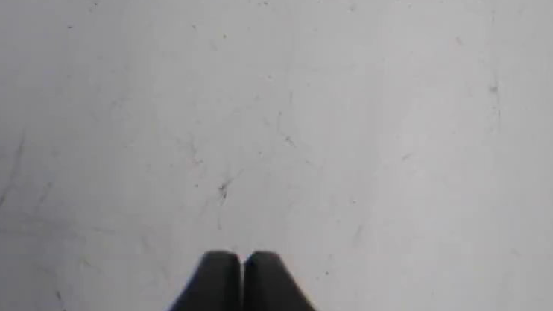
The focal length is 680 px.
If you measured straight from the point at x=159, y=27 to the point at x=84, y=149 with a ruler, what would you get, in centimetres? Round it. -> 5
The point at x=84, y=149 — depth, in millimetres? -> 239
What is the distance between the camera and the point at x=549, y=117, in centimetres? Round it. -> 24
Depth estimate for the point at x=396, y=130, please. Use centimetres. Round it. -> 24
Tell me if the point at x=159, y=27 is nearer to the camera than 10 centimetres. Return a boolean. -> False
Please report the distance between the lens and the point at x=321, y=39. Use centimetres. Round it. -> 24
